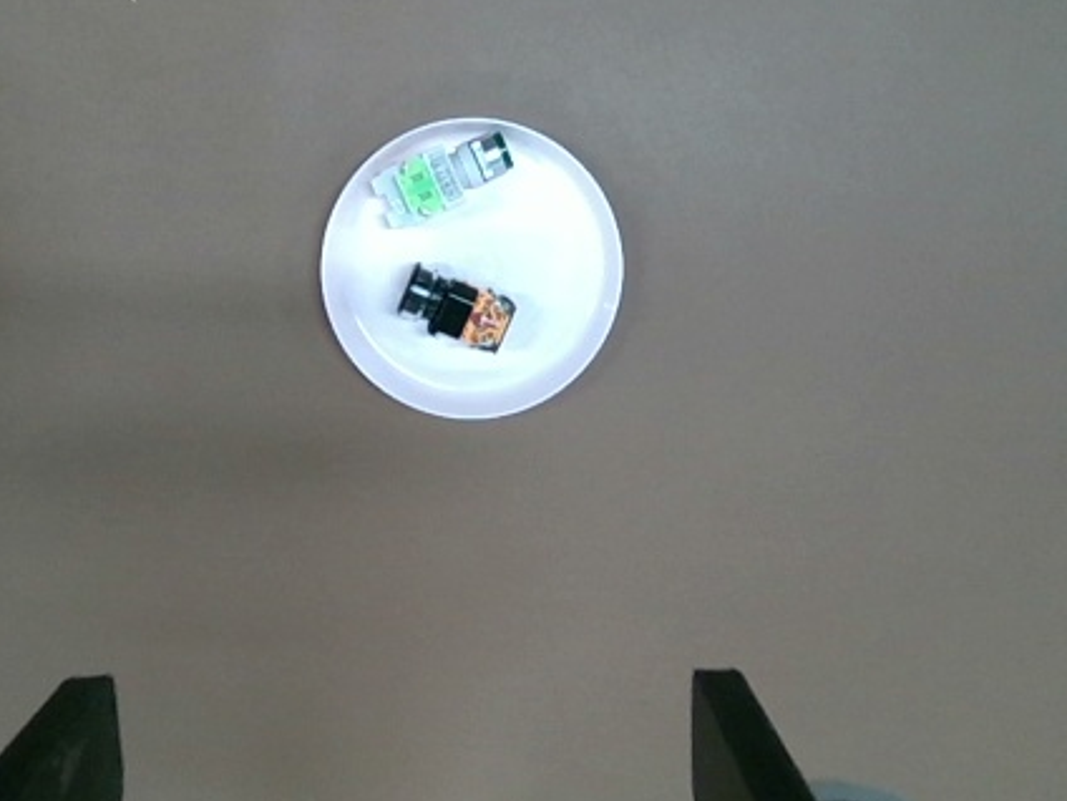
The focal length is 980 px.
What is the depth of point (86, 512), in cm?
63.0
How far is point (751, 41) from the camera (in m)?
0.59
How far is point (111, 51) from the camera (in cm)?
58.5
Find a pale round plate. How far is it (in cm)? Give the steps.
Position in the image: (532, 238)
Endpoints: (320, 268), (622, 268)
Size in pixels = 622 − 320 = 302 px
Real size ≈ 18.5 cm
Depth = focal length × real size ÷ size in pixels = 980 × 18.5 ÷ 302 = 60.0 cm
